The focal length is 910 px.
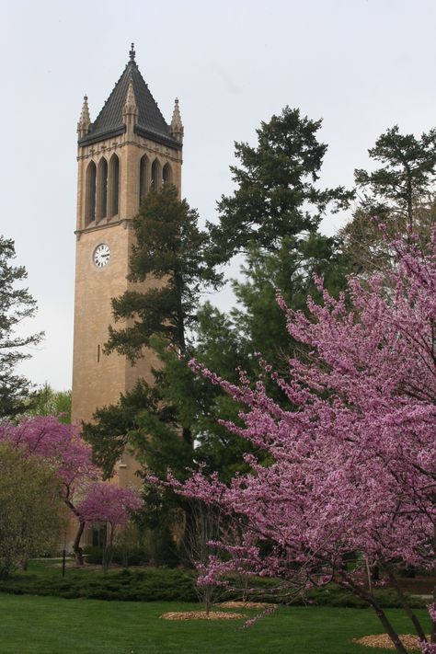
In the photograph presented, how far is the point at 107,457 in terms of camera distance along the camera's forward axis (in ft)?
102

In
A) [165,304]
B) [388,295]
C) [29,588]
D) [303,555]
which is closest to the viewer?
[303,555]

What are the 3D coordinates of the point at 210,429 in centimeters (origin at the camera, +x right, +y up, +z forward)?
(-19, -252, 2248)

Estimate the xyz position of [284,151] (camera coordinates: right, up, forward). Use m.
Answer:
(2.34, 6.16, 32.00)

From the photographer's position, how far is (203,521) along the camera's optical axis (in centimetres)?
1775

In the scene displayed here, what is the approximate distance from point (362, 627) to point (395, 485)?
8393 millimetres

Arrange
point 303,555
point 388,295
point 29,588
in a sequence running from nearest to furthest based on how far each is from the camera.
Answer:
point 303,555 < point 388,295 < point 29,588

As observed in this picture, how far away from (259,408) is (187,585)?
1254 cm

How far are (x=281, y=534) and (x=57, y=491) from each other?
758 inches

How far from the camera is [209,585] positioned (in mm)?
16250

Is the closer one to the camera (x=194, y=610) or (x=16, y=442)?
(x=194, y=610)

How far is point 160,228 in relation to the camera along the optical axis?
32438 mm

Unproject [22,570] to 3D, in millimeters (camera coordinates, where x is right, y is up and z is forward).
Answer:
(-6275, -7826, 29297)

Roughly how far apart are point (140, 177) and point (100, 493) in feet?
64.5

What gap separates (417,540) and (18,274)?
114ft

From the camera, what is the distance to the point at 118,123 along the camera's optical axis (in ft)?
168

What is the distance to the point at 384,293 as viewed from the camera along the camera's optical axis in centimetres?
1688

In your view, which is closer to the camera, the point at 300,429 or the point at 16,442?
the point at 300,429

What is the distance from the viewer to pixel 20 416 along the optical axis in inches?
1964

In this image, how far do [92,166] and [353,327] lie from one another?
148 feet

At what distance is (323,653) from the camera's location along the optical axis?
12.0 meters

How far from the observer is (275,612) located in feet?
55.7

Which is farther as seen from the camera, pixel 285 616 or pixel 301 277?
pixel 301 277
